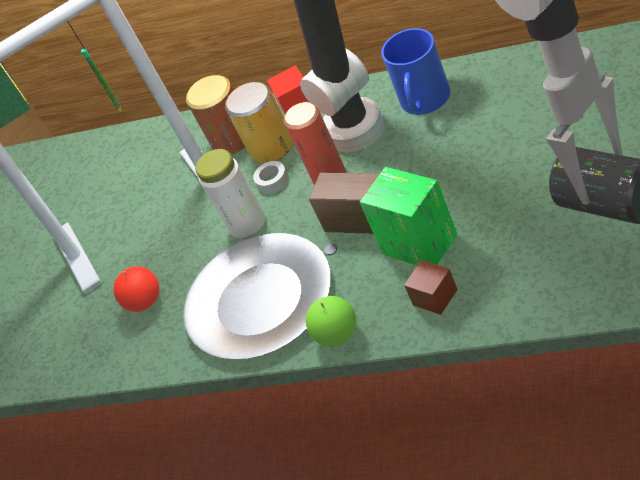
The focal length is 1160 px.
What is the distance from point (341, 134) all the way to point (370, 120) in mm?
48

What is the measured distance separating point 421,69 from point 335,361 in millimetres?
467

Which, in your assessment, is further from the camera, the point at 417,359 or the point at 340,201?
the point at 340,201

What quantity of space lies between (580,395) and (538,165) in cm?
83.4

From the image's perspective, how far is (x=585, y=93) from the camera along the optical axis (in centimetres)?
126.4

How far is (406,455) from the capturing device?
2354 mm

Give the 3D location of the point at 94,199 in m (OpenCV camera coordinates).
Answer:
(-0.366, -0.066, 1.891)

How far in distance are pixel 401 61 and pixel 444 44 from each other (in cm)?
33.0

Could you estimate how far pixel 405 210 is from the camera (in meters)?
1.491

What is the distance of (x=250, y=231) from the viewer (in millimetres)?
1704

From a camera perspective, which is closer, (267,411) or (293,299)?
(293,299)

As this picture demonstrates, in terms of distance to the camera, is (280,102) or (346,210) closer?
(346,210)

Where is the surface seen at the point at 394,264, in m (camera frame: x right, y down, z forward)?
(0.102, 0.033, 1.590)

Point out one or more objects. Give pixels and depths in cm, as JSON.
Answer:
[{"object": "plate", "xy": [255, 295], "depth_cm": 163.1}]

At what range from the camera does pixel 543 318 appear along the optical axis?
4.762ft

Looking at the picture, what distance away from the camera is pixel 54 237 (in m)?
1.755

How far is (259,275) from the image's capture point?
165.4cm

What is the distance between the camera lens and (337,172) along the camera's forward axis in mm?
1710
